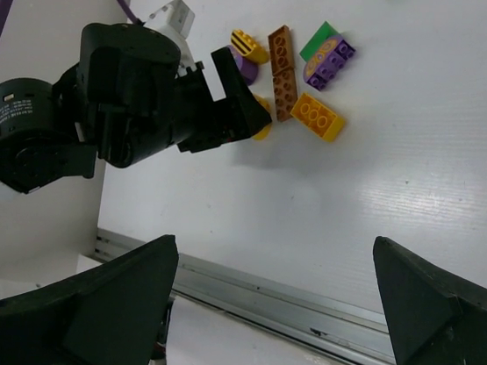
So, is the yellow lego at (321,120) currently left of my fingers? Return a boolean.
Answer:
False
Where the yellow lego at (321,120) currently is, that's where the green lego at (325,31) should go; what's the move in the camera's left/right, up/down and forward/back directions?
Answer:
0.2 in to the left, 4.0 in down and 0.3 in forward
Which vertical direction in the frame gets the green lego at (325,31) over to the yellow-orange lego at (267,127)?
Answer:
Down
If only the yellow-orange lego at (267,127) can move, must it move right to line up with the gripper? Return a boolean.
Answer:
True
